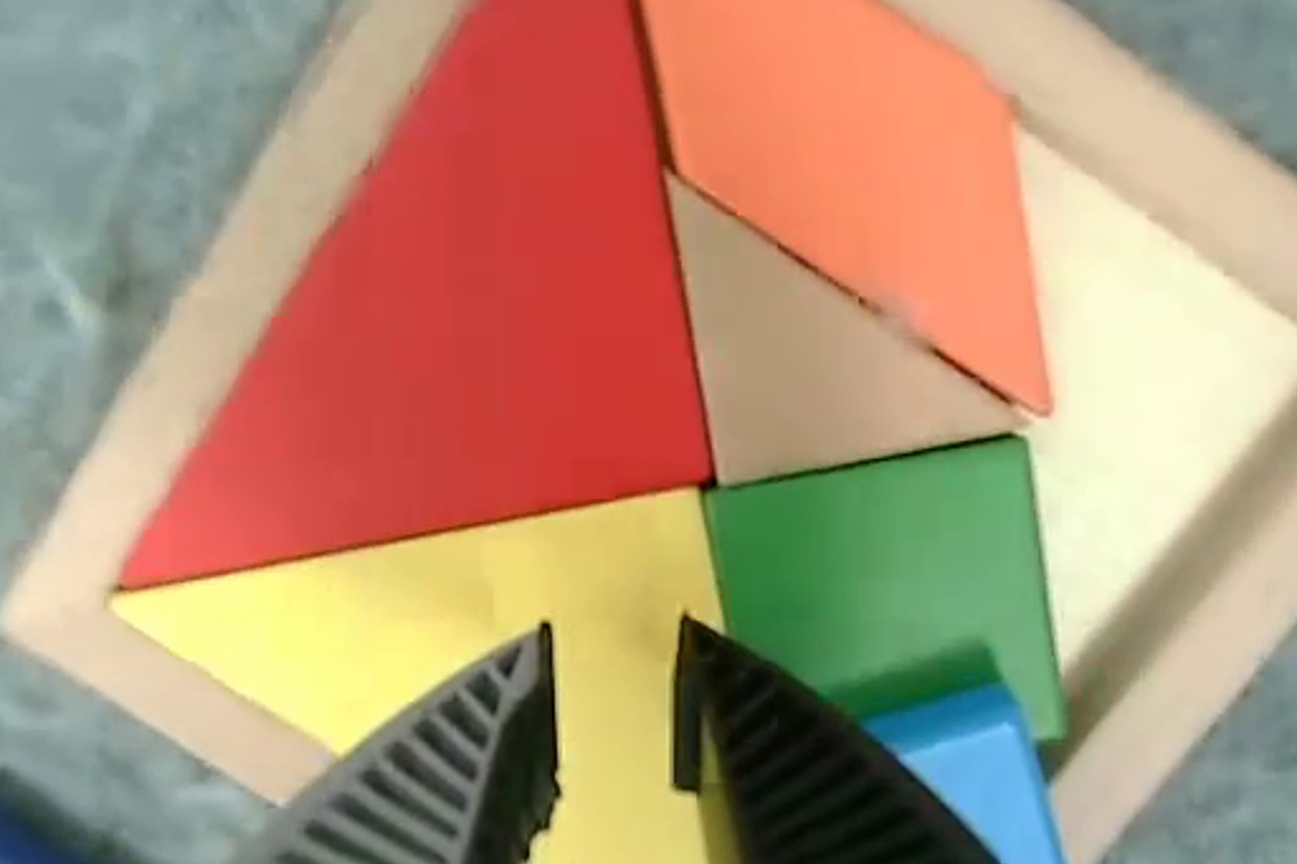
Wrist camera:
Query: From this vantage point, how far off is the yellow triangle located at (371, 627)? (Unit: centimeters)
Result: The depth is 12.9 centimeters.
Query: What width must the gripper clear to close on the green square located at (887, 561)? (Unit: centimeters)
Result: Approximately 3.5 centimeters.
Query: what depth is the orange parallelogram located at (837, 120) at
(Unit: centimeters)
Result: 11.7 centimeters or so.
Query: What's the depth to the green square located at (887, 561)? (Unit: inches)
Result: 4.9 inches from the camera.
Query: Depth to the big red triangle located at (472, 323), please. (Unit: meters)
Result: Maybe 0.122 meters.
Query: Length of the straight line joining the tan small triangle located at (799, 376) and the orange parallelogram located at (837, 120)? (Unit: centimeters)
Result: I get 2.6 centimeters.
